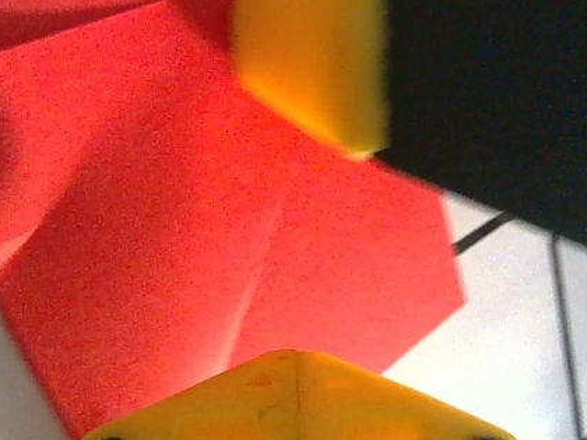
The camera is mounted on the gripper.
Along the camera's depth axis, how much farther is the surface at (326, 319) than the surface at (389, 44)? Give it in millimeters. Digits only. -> 54
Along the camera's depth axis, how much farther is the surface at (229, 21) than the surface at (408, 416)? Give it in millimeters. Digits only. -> 27
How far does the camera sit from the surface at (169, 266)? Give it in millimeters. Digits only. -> 102
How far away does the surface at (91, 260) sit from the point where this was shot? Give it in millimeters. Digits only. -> 93
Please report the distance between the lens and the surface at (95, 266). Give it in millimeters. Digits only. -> 94
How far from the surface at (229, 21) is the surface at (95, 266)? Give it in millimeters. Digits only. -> 50
